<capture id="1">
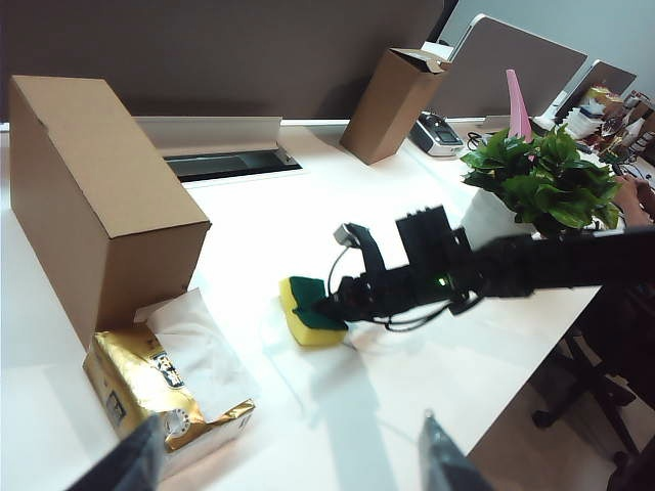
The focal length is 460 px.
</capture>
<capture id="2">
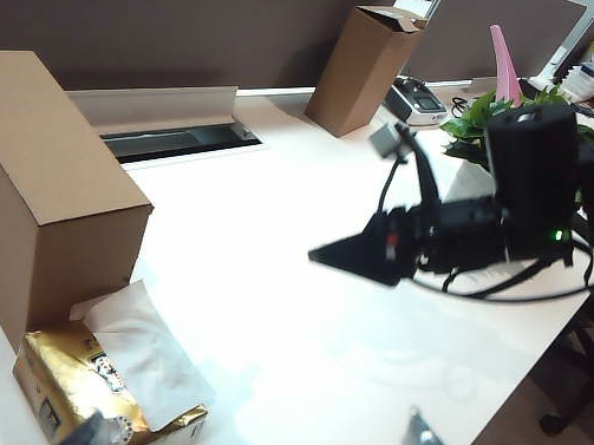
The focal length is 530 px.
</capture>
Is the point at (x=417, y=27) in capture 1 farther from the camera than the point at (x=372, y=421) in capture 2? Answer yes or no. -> yes
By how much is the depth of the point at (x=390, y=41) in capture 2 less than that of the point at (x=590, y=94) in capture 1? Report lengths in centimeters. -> 152.6 cm
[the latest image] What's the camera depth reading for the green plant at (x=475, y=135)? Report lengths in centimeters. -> 90.7 cm
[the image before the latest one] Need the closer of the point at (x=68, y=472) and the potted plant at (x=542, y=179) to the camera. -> the point at (x=68, y=472)
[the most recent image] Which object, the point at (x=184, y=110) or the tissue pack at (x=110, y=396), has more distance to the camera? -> the point at (x=184, y=110)
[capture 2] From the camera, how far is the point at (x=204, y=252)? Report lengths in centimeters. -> 68.8 cm
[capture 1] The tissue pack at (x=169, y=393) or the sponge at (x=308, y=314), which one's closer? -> the tissue pack
